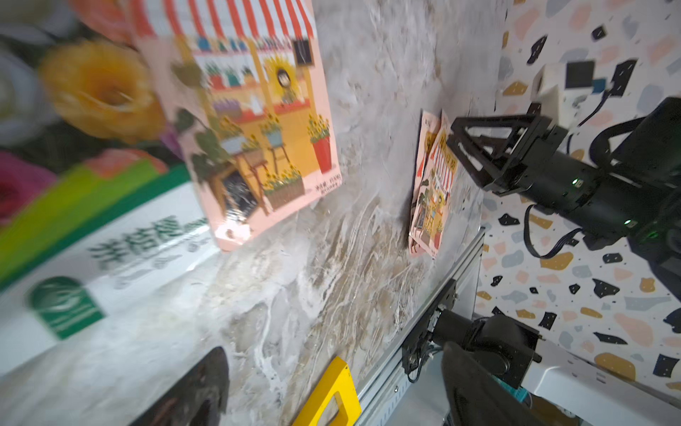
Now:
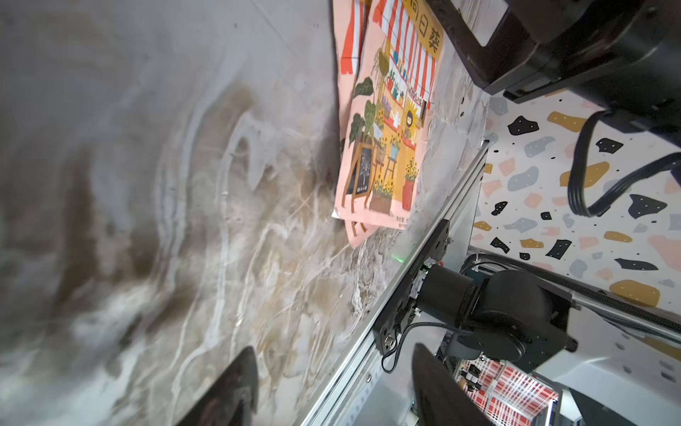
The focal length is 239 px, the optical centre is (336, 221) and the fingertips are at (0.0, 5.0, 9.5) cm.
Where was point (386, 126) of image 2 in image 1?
[431, 200]
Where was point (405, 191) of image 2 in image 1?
[436, 237]
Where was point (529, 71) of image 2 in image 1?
[496, 185]
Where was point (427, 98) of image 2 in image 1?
[448, 191]
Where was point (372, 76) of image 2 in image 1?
[428, 179]
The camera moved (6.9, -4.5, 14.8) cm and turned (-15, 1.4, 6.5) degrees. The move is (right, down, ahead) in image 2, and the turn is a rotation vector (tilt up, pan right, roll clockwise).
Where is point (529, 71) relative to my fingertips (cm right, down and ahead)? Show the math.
Match in image 1: (496, 185)
Lens distortion: small, but non-square pixels can throw off triangulation
Depth by eye ≈ 12.4 cm
Right of the camera ≈ 10.0 cm
Down from the camera ≈ -7.3 cm
From the fingertips = (right, down, depth) − fingertips = (10.0, -7.3, 12.4) − (0.0, 5.0, 9.5) = (10.0, -12.3, 2.9) cm
Is that point where the fingertips would close? no
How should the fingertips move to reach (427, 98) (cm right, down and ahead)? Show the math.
Match in image 1: (448, 191)
Lens distortion: small, but non-square pixels can throw off triangulation
Depth by eye ≈ 20.1 cm
Right of the camera ≈ 7.6 cm
Down from the camera ≈ -9.7 cm
From the fingertips = (right, down, depth) − fingertips = (7.6, -9.7, 20.1) − (0.0, 5.0, 9.5) = (7.6, -14.7, 10.6) cm
Is that point where the fingertips would close? no
